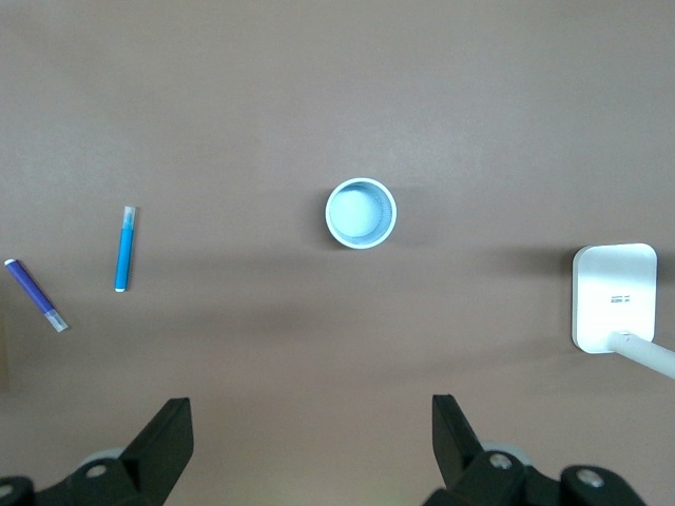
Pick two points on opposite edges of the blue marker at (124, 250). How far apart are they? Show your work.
True span: about 13.0 cm
Edges: (120, 291), (130, 207)
Span in the image = sqrt((130 - 120)^2 + (291 - 207)^2) = 85 px
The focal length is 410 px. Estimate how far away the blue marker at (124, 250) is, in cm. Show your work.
Distance = focal length * true span / span in the image = 410 * 13.0 / 85 = 62.7 cm
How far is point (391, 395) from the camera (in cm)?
65.2
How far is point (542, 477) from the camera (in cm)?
10.7
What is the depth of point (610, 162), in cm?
60.0
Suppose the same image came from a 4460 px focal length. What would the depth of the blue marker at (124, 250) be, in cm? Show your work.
Distance = focal length * true span / span in the image = 4460 * 13.0 / 85 = 682.1 cm
